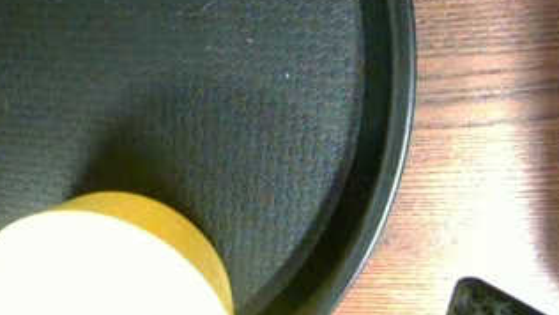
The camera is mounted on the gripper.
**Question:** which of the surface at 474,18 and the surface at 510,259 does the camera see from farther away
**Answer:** surface at 510,259

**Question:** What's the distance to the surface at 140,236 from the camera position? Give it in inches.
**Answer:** 8.6

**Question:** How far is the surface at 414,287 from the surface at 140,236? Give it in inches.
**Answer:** 4.8

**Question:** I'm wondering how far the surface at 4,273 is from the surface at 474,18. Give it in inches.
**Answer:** 8.2

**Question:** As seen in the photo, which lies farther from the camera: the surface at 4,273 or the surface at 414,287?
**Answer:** surface at 414,287

